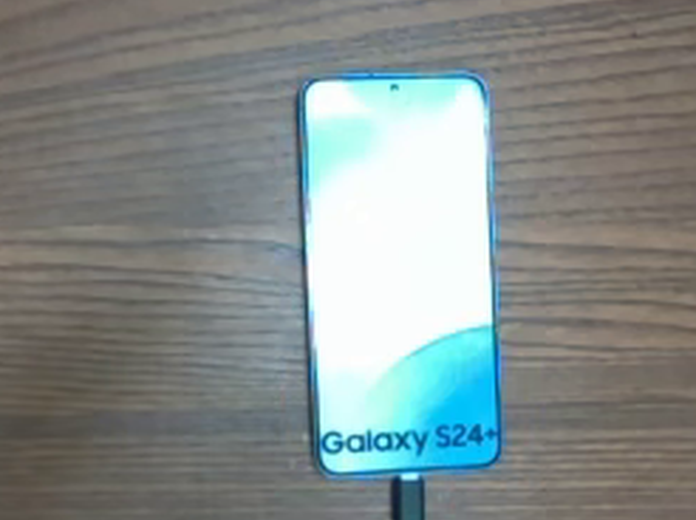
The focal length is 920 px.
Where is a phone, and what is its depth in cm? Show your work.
Position in the image: (397, 162)
Edges: (392, 73), (408, 471)
Size in the image = √((408 - 392)² + (471 - 73)²) = 398 px
True size ≈ 15.7 cm
Distance = focal length · true size / size in the image = 920 · 15.7 / 398 = 36.3 cm
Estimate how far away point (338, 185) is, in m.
0.362
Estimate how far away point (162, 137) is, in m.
0.361
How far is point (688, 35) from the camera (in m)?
0.382
